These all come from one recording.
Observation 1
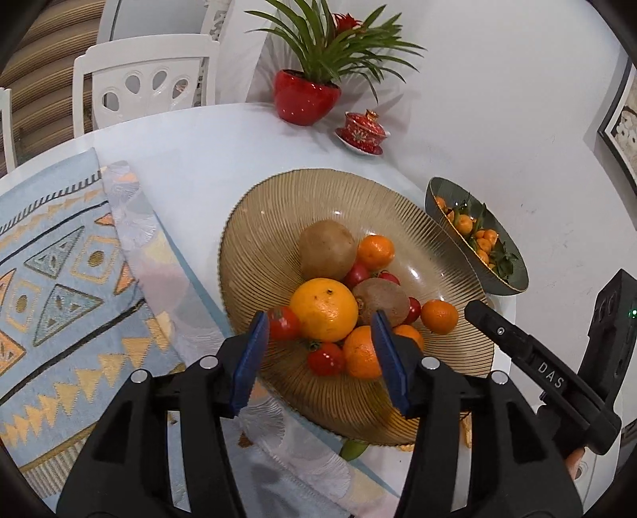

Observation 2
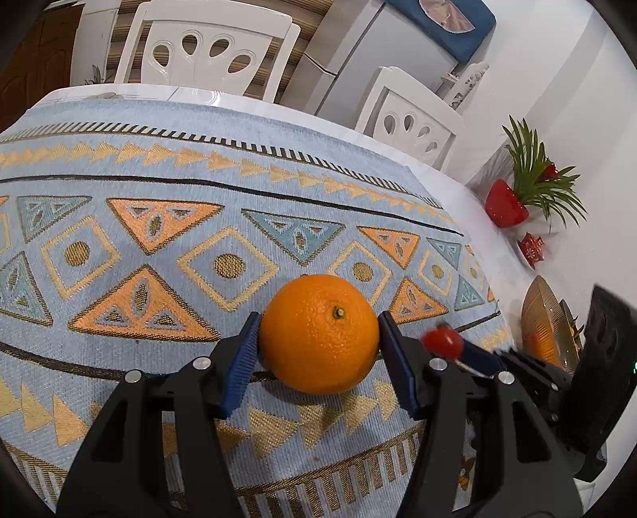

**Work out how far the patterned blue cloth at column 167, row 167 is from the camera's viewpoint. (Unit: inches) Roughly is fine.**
6

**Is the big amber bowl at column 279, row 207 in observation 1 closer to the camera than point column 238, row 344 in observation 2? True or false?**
false

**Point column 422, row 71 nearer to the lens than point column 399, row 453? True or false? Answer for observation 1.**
false

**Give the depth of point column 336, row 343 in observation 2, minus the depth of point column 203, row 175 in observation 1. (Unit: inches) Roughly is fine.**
-8

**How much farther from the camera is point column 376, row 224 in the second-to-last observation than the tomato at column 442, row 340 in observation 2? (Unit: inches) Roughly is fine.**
6

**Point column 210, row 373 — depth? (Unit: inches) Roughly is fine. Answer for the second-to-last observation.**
3

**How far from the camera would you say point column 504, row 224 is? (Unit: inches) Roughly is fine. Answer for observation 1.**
17

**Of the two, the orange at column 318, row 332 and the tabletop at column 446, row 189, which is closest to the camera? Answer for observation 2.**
orange

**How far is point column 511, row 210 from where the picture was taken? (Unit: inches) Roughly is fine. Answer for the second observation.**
22

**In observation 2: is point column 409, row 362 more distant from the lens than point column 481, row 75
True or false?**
false

